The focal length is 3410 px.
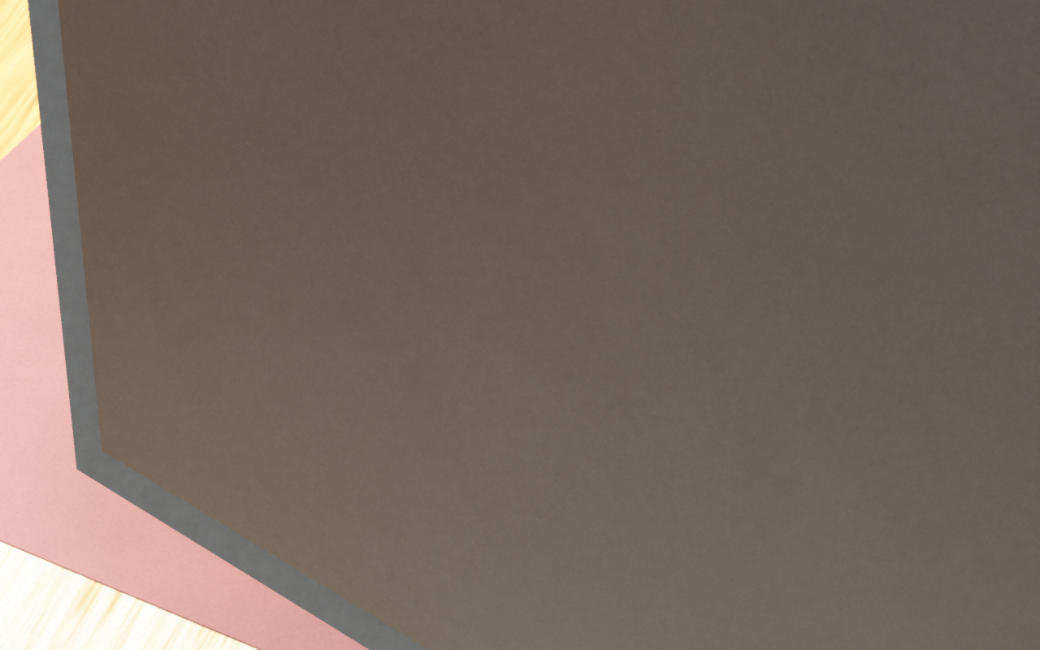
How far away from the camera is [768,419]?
1.831ft

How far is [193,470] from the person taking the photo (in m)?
0.684

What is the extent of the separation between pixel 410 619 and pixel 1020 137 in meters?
0.212

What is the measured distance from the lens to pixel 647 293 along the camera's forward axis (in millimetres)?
562

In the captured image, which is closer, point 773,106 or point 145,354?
point 773,106

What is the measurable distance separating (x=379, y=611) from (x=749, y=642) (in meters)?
0.100

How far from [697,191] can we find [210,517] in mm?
185

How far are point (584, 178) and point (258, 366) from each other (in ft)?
0.375

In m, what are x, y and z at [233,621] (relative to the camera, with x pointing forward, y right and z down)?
(0.855, -0.072, 0.074)

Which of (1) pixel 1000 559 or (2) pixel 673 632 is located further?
(2) pixel 673 632

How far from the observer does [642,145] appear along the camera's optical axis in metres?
0.544

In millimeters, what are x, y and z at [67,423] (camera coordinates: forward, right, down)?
(911, -121, 26)

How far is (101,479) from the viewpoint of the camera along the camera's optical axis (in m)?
0.711

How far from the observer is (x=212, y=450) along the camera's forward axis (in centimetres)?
67.5

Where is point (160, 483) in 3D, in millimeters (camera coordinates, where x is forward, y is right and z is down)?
(695, -73, 32)

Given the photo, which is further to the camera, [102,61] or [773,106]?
[102,61]

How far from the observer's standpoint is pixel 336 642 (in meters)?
0.850

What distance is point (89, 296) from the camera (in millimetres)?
676

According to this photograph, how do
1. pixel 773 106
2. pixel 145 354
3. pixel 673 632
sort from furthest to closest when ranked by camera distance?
1. pixel 145 354
2. pixel 673 632
3. pixel 773 106

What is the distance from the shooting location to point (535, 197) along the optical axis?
56.8 cm

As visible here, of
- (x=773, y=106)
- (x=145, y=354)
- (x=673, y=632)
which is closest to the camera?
(x=773, y=106)

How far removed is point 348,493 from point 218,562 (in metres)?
0.226

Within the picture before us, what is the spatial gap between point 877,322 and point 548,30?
71 millimetres
